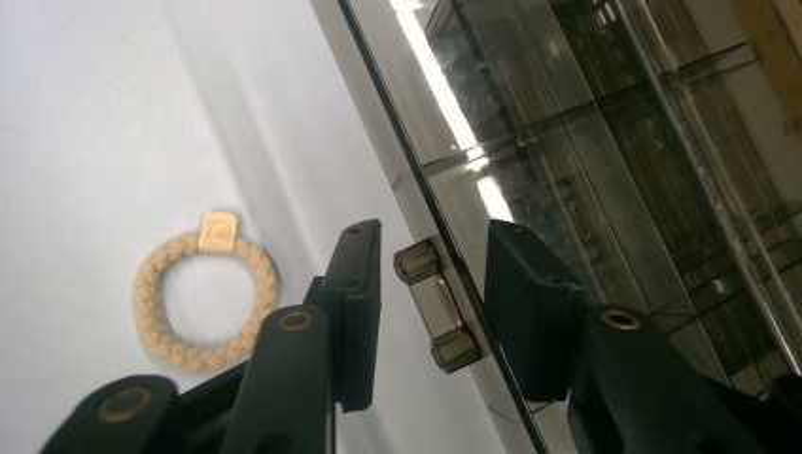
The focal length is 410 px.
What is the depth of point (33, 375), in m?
0.152
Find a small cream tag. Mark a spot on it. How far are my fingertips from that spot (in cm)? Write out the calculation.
Where the fingertips would meet: at (432, 250), depth ≈ 11.2 cm
Small cream tag: at (218, 229), depth ≈ 17.1 cm
Ahead = object depth - fingertip depth = 17.1 - 11.2 = 5.9 cm
Right of the fingertips ≈ -8.4 cm
Down from the fingertips ≈ -0.5 cm
Straight-line distance = √(ahead² + right² + down²) = √(5.9² + (-8.4)² + (-0.5)²) = 10.3 cm
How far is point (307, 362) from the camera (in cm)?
6.0
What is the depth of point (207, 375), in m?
0.166
